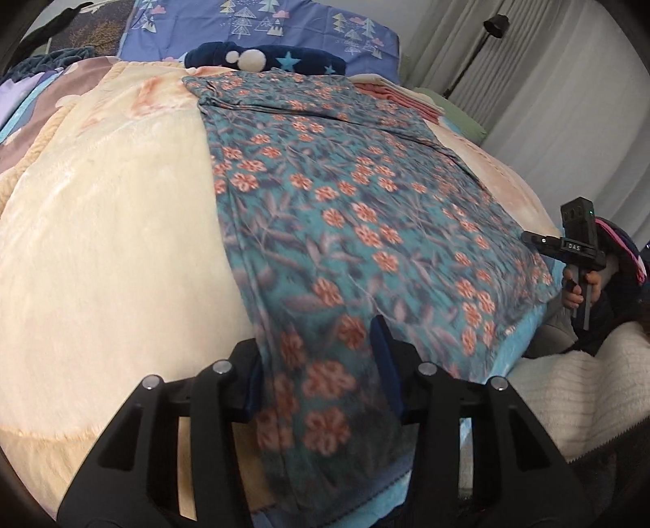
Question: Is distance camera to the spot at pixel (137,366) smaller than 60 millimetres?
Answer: No

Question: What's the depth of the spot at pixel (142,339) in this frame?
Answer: Around 86 millimetres

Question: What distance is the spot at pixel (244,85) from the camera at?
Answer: Around 290 millimetres

